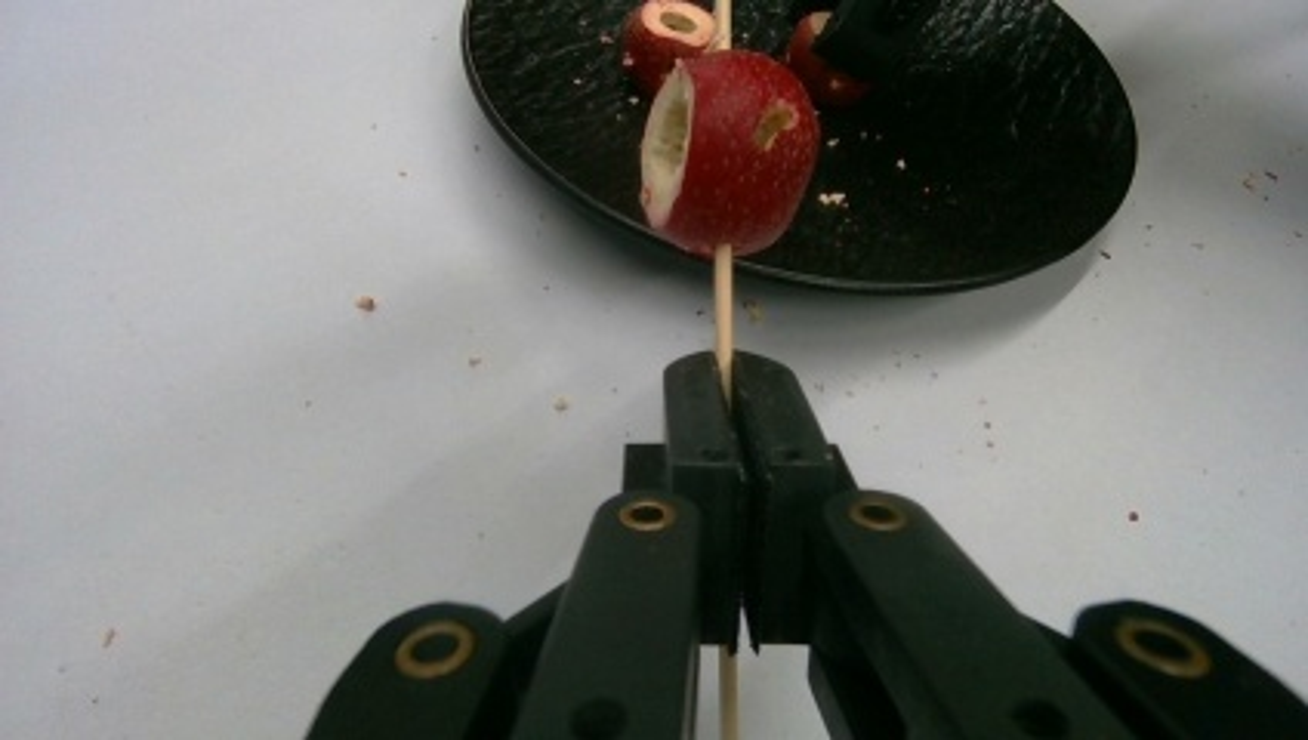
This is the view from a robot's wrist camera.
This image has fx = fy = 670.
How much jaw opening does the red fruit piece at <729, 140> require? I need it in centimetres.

2.7 cm wide.

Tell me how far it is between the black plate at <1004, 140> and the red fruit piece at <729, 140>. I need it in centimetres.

roughly 15.5 cm

